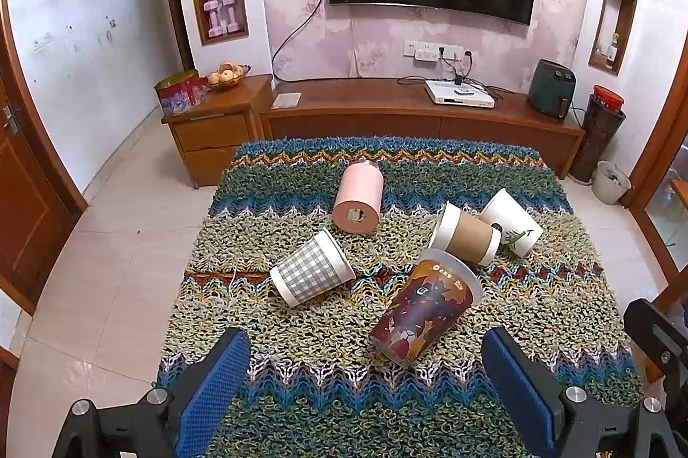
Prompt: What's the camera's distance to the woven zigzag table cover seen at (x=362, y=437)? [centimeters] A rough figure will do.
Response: I'd say 27 centimeters.

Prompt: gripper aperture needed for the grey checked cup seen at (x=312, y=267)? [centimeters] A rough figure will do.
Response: About 6 centimeters, judging by the image.

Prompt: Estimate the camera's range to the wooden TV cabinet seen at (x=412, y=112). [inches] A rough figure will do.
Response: Depth: 51 inches.

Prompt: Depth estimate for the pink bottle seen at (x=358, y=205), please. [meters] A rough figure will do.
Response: The camera is 0.40 meters from the pink bottle seen at (x=358, y=205).

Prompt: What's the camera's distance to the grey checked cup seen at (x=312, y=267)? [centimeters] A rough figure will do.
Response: 34 centimeters or so.

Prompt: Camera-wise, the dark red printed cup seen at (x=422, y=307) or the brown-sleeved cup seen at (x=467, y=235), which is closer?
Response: It's the dark red printed cup.

